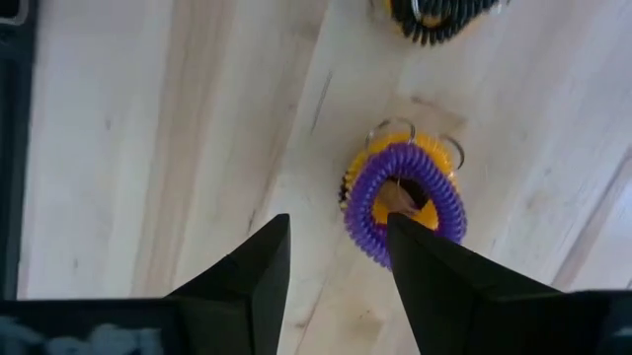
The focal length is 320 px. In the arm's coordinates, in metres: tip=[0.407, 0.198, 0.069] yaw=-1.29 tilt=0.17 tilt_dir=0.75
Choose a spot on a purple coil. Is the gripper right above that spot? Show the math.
Purple coil: pixel (405, 201)
Where the gripper would land: (343, 185)
Offset right in the picture ≈ 0.027 m
Offset up in the picture ≈ 0.000 m
Picture right, in the arm's axes = (cos(yaw), sin(yaw)) = (cos(-1.29), sin(-1.29)) = (0.277, -0.961)
Picture up, in the arm's axes = (-sin(yaw), cos(yaw)) = (0.961, 0.277)
Move = offset right · picture right + offset up · picture up = 0.027 · (0.277, -0.961) + 0.000 · (0.961, 0.277) = (0.007, -0.026) m
New position = tip + move = (0.407, 0.198) + (0.007, -0.026) = (0.414, 0.172) m
Distance to move = √(0.007² + (-0.026)²) = 0.027 m
Lined up (within 0.02 m)? 0.027 ≥ 0.02, so no
